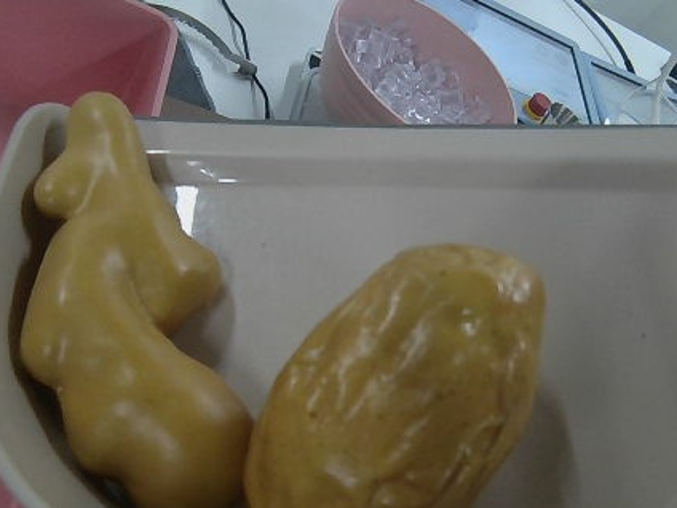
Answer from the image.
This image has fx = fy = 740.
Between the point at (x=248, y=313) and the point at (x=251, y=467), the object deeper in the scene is the point at (x=248, y=313).
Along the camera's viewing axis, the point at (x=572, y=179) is 252 mm out.
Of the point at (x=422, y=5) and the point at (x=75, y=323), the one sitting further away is the point at (x=422, y=5).
